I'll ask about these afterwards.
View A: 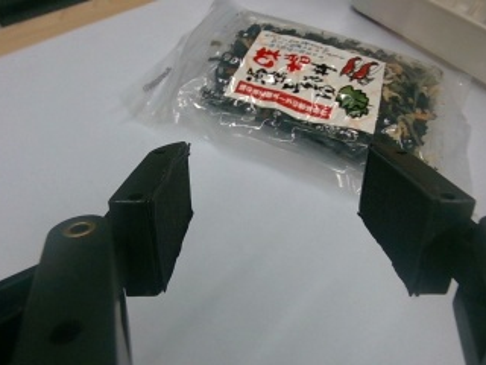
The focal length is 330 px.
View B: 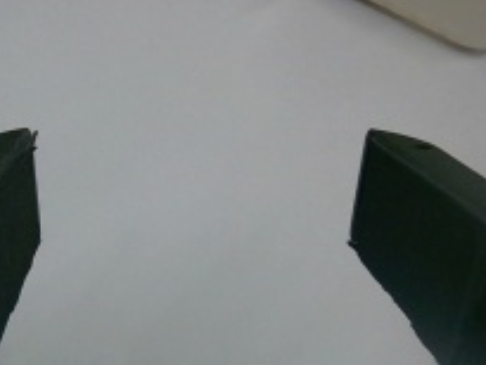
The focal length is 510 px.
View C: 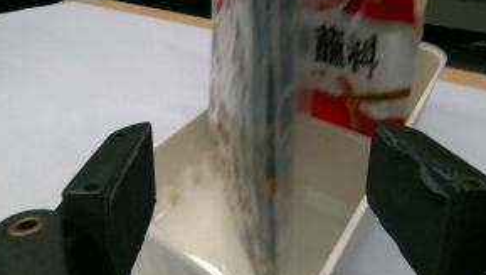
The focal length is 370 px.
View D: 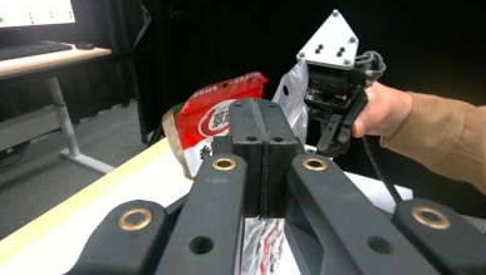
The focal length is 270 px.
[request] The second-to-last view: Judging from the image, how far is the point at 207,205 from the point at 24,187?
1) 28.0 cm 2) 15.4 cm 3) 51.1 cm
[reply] 2)
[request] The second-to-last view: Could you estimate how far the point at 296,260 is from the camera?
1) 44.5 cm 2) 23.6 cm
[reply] 2)
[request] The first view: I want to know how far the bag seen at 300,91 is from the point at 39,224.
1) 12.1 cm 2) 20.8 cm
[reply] 2)
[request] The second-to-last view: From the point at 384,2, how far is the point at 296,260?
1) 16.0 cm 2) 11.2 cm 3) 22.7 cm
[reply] 1)
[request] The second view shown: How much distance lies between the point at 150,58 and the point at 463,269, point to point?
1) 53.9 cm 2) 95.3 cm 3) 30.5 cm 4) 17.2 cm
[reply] 3)
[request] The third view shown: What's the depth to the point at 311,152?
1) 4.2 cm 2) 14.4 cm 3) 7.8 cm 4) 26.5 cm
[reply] 4)
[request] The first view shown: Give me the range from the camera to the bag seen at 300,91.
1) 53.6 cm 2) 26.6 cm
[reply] 2)
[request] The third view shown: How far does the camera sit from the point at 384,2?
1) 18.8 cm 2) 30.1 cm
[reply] 1)
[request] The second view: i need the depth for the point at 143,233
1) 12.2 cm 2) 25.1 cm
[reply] 2)
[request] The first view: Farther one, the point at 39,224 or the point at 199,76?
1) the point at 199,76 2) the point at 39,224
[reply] 1)
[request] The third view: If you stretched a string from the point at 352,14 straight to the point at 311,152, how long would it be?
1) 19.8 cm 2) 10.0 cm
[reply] 2)
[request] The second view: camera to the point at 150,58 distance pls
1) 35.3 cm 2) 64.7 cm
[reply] 1)
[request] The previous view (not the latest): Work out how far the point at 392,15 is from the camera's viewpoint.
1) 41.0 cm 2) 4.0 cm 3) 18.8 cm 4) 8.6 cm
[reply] 3)
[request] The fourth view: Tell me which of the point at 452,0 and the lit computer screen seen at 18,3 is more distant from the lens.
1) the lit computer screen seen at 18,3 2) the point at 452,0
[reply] 1)
